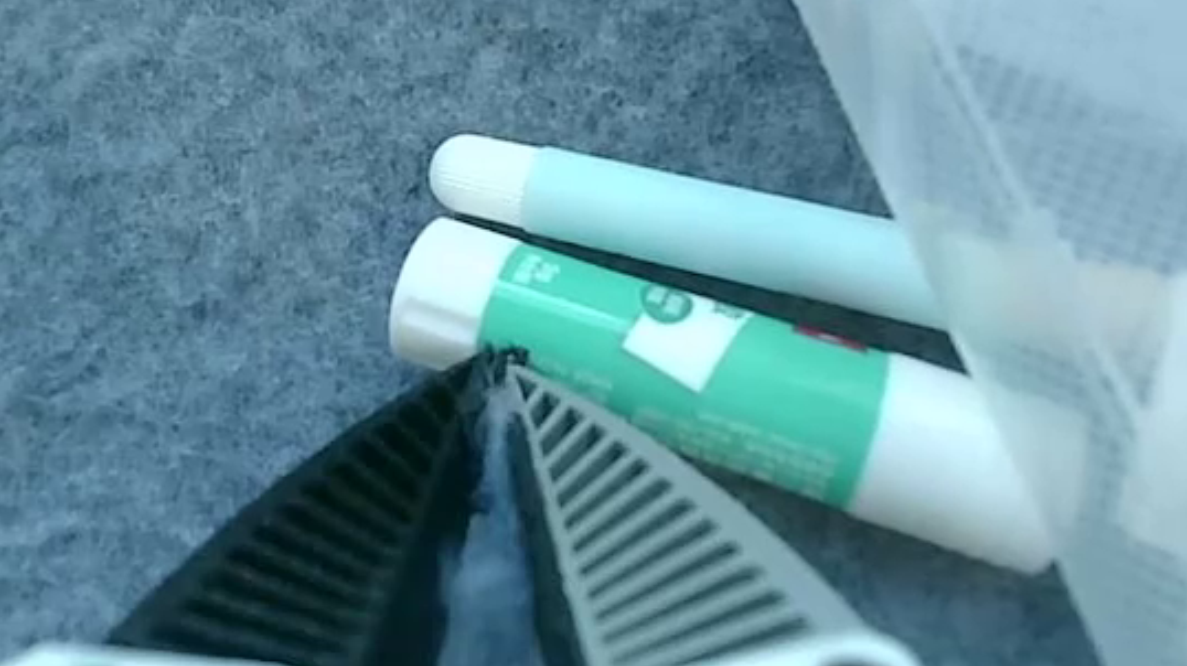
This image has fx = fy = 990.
The distance between the lens and the glue stick at (x=885, y=437) is 10.8 cm.
The physical width of the glue stick at (x=885, y=437) comes out to 1.8 cm.
Based on the photo, the length of the glue stick at (x=885, y=437) is estimated at 7.3 cm.
